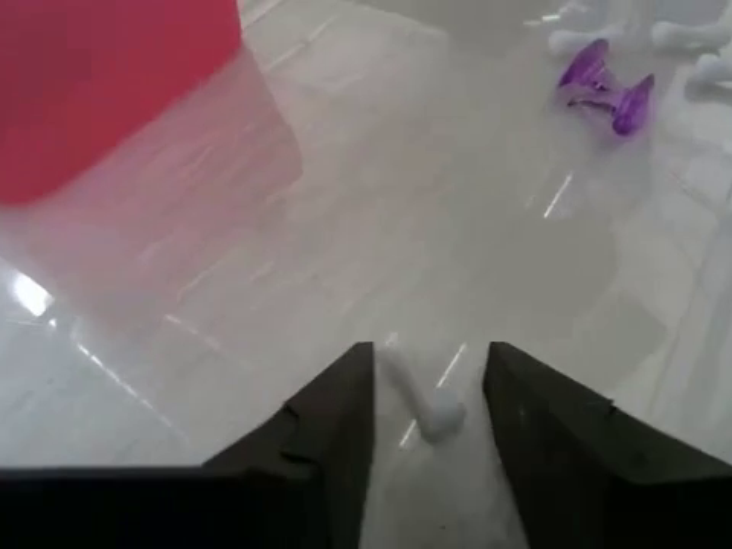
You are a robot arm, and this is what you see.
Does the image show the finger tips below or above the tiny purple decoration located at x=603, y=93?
Below.
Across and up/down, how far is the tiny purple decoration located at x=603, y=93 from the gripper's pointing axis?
Right by 5.5 centimeters / up by 5.7 centimeters.
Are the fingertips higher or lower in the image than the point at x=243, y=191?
Lower.
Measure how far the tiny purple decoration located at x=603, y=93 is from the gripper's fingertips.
Around 10.1 centimeters.
